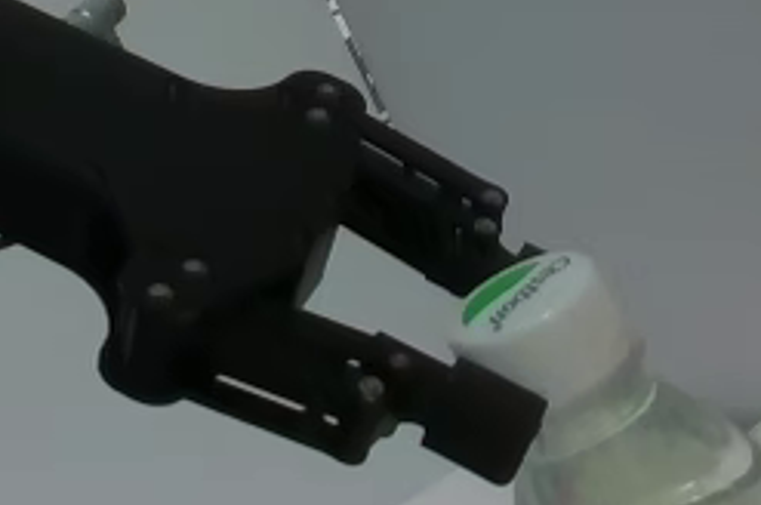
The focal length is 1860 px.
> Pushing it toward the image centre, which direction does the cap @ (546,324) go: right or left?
Left.
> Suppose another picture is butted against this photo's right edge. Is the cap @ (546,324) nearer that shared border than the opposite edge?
Yes.
